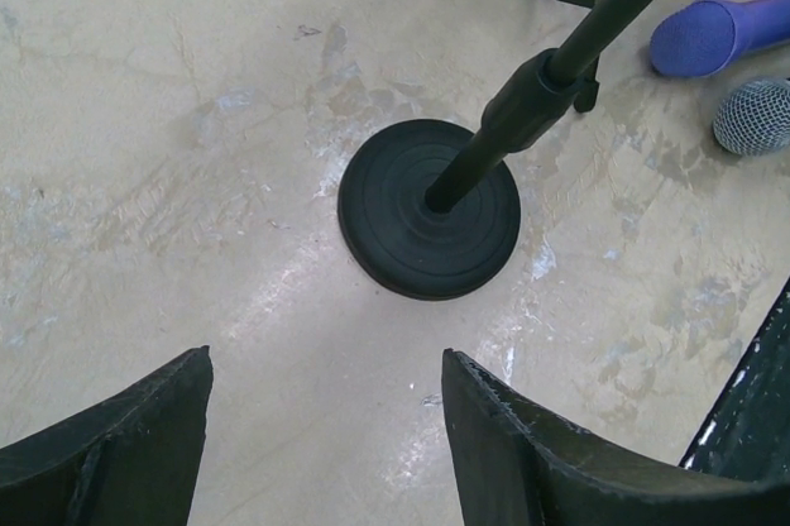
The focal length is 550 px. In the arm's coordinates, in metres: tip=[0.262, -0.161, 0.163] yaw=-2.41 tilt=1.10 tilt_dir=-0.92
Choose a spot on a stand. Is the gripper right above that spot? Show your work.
Stand: at (430, 204)
Where the gripper would land: (295, 386)
Gap right in the image ~ 0.072 m
Gap up in the image ~ 0.102 m
Image right, in the arm's axes = (cos(yaw), sin(yaw)) = (cos(-2.41), sin(-2.41)) = (-0.744, -0.668)
Image up, in the arm's axes = (-sin(yaw), cos(yaw)) = (0.668, -0.744)
Move = gap right * image right + gap up * image up = 0.072 * (-0.744, -0.668) + 0.102 * (0.668, -0.744) = (0.015, -0.124) m
Target = tip + move = (0.262, -0.161) + (0.015, -0.124) = (0.277, -0.285) m
Length of the move = sqrt(0.015**2 + (-0.124)**2) = 0.125 m
Lined up (within 0.02 m)? 0.125 >= 0.02, so no
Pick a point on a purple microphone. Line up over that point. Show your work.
Purple microphone: at (719, 28)
Where the gripper would land: (295, 386)
Gap right in the image ~ 0.259 m
Gap up in the image ~ 0.222 m
Image right, in the arm's axes = (cos(yaw), sin(yaw)) = (cos(-2.41), sin(-2.41)) = (-0.744, -0.668)
Image up, in the arm's axes = (-sin(yaw), cos(yaw)) = (0.668, -0.744)
Move = gap right * image right + gap up * image up = 0.259 * (-0.744, -0.668) + 0.222 * (0.668, -0.744) = (-0.044, -0.338) m
Target = tip + move = (0.262, -0.161) + (-0.044, -0.338) = (0.218, -0.499) m
Length of the move = sqrt((-0.044)**2 + (-0.338)**2) = 0.341 m
Lined up already (within 0.02 m)? 0.341 >= 0.02, so no
